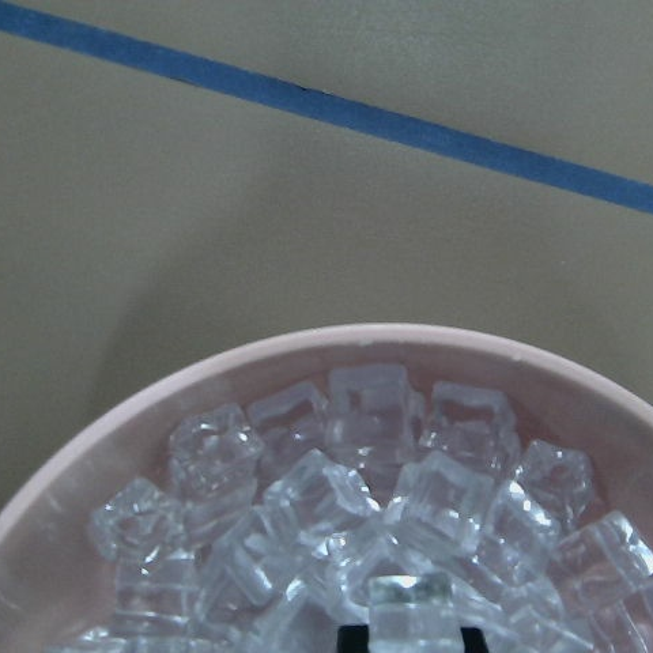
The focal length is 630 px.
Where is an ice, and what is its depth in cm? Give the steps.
Location: (135, 527)
Opposite edges: (104, 555), (173, 499)
Apparent span = sqrt((173 - 104)**2 + (555 - 499)**2) = 89 px
Physical span ~ 2.4 cm
Distance = focal length * physical span / apparent span = 630 * 2.4 / 89 = 17.0 cm
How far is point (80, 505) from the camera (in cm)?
15.9
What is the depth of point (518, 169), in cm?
22.8
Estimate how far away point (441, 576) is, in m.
0.143
